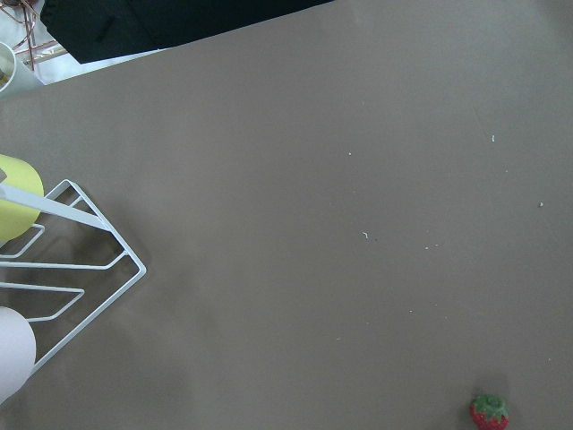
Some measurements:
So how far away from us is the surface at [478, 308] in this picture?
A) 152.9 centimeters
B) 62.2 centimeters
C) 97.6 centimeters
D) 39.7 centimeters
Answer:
D
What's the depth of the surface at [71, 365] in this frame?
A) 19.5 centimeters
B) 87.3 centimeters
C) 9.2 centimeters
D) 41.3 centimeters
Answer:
D
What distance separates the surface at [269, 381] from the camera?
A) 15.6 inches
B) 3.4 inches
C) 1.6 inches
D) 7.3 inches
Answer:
A
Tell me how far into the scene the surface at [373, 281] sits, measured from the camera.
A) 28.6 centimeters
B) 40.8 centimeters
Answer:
B
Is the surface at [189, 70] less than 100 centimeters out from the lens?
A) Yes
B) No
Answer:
A
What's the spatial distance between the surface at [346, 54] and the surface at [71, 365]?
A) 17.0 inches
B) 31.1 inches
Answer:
A
